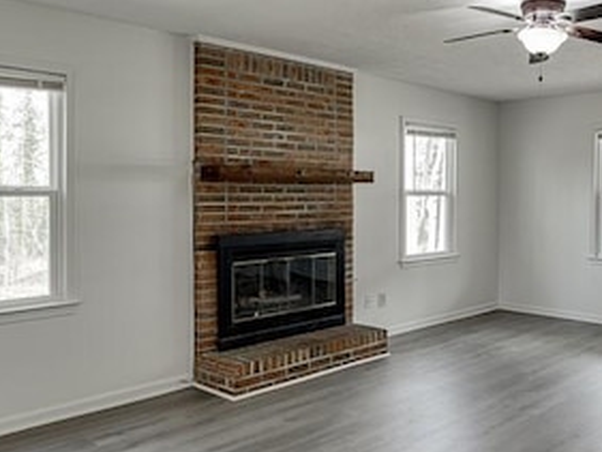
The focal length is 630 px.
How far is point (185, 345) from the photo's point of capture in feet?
16.1

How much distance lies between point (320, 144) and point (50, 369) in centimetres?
266

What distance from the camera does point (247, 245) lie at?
5.09m

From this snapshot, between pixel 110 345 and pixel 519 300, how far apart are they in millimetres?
4683

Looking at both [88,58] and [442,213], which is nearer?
[88,58]

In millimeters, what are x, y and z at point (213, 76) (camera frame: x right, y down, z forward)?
(-622, -1130, 4851)

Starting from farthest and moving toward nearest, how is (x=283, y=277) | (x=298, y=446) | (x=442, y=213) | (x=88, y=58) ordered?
(x=442, y=213)
(x=283, y=277)
(x=88, y=58)
(x=298, y=446)

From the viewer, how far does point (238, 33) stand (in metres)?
4.62

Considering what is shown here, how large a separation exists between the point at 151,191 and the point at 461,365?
277cm

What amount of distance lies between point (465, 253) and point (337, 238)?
204cm

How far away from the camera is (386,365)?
17.1ft

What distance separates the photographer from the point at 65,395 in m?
4.36

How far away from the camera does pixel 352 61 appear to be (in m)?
5.36

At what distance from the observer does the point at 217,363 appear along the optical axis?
4.72 metres

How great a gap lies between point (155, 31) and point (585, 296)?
5.04 meters

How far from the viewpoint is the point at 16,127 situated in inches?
163

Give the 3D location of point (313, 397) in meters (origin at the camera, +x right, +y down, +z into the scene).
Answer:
(0.12, 1.18, 4.47)

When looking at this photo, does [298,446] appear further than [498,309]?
No

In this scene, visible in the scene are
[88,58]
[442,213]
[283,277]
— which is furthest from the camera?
[442,213]

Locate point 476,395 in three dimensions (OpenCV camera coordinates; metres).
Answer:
(1.25, 1.19, 4.35)

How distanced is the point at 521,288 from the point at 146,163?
15.2 feet

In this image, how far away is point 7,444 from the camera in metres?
3.96
